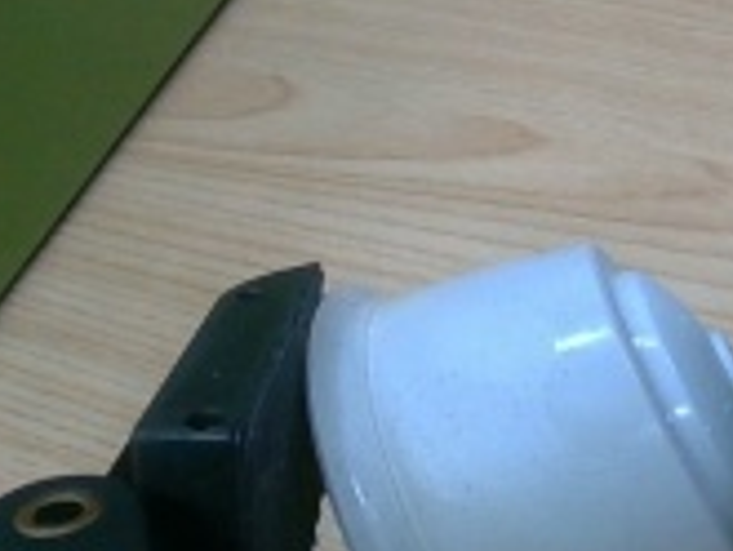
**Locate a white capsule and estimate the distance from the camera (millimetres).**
x=526, y=495, 76 millimetres

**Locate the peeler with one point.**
Peeler not found.

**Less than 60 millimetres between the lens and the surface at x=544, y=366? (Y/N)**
N.

